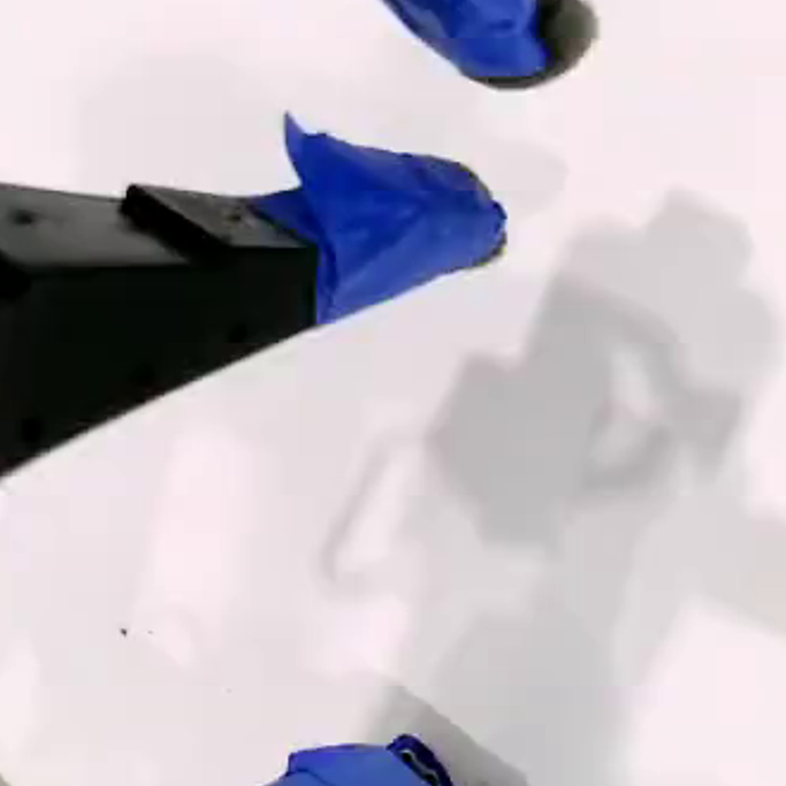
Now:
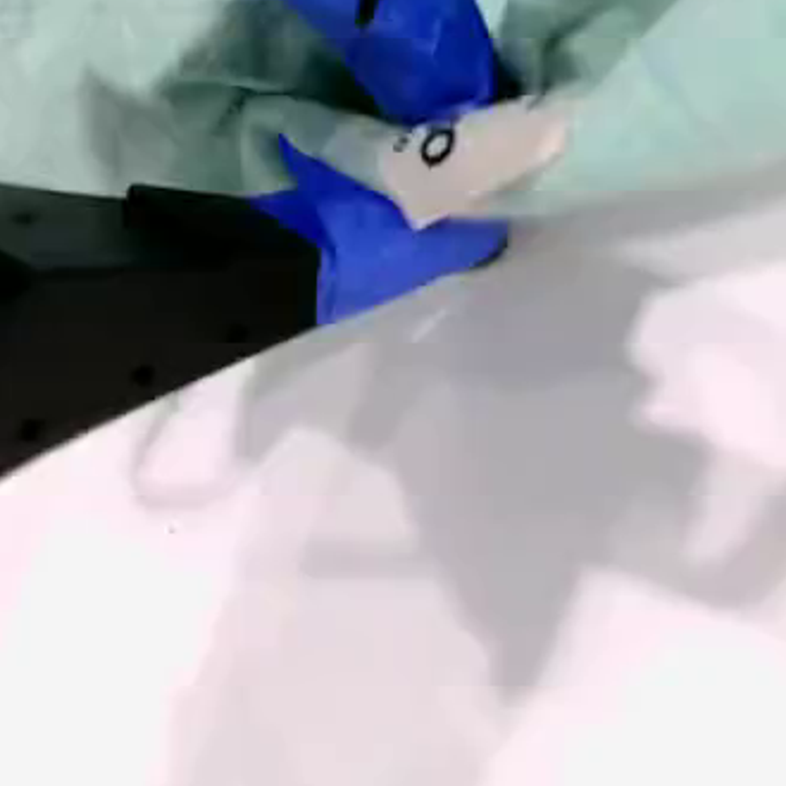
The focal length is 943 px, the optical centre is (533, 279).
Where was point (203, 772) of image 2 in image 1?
[676, 520]
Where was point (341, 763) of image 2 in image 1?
out of view
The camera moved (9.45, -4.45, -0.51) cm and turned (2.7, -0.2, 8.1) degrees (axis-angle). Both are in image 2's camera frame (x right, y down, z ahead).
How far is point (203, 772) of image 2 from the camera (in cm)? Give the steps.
Match in image 1: (676, 520)
Lens distortion: small
Without the rotation = (676, 520) rotated by (-2.7, 0.2, -8.1) degrees = (717, 545)
Disparity in x = 717 - 203 = 514 px
Pixels from centre = 717 - 533 = 184 px
Depth = (focal length * move right - pixels from centre * move ahead) / disparity = (943 * 9.45 - 184 * (-0.51)) / 514 = (8911.35 - (-93.84)) / 514 = 9005.19 / 514 = 17.5 cm
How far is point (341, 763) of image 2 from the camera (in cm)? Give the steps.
Match in image 1: out of view, so can't triangulate
Depth ~ 16.1 cm
